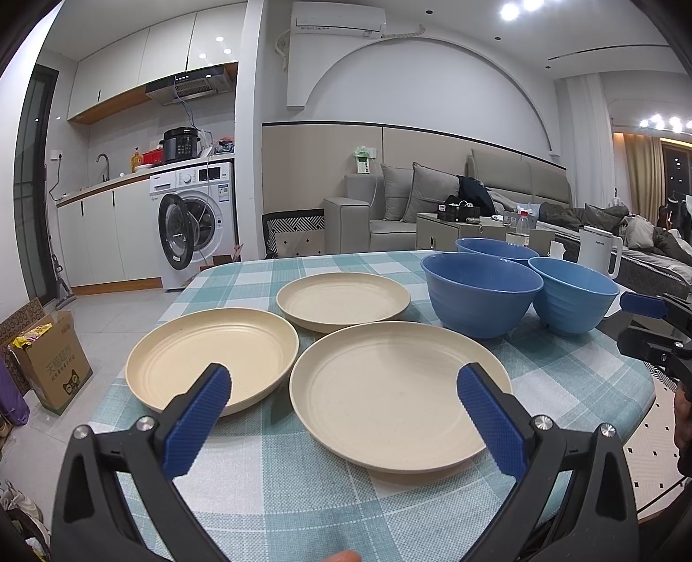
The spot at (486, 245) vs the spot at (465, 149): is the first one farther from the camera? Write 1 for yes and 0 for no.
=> 0
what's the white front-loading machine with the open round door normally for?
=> It's a washing machine, used for washing clothes.
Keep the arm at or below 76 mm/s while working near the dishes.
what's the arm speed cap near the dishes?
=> The arm speed cap is 76 mm/s.
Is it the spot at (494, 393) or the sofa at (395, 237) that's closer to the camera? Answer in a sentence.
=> Of the spot at (494, 393) and the sofa at (395, 237), the one in front from the camera's view is the spot at (494, 393).
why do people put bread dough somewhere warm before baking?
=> Warmth makes the yeast more active, so the dough rises faster.
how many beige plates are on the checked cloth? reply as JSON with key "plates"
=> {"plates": 3}
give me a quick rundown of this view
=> Beige plates and blue bowls sit on a teal and white checked tablecloth in front of gripper jaws, with a kitchen area and a grey sofa behind.
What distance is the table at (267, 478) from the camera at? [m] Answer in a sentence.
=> Along the camera's viewing axis, the table at (267, 478) is 0.146 metres out.
